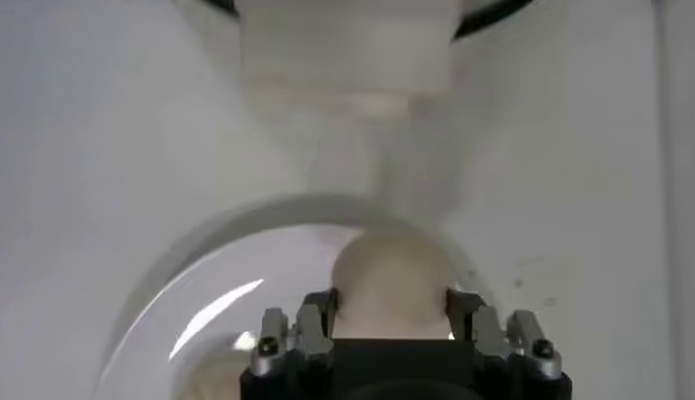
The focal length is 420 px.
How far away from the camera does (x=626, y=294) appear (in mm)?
396

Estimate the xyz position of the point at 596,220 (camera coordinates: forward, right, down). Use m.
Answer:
(0.399, 0.250, 0.021)

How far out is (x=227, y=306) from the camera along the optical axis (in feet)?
1.152

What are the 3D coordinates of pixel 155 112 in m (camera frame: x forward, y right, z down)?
(0.373, -0.168, -0.077)

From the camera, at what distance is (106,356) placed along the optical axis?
0.355 metres

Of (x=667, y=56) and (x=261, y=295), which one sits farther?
(x=667, y=56)

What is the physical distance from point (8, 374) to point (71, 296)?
7.5 cm

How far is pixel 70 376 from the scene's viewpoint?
35.2 cm

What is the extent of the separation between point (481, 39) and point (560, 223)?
7.77 inches

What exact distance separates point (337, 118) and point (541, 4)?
24.4 cm

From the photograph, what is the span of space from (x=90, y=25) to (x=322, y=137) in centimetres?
22.3

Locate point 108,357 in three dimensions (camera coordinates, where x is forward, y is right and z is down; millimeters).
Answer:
(355, -199, 131)

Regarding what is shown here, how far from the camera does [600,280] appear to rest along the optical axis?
1.298ft

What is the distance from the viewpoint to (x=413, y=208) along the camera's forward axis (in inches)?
15.14

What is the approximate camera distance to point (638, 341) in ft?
1.292

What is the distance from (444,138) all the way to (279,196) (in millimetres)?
165

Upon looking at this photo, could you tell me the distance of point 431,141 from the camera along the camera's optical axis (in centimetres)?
39.1

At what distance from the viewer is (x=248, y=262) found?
34.5 centimetres

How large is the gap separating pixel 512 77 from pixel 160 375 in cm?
41.9
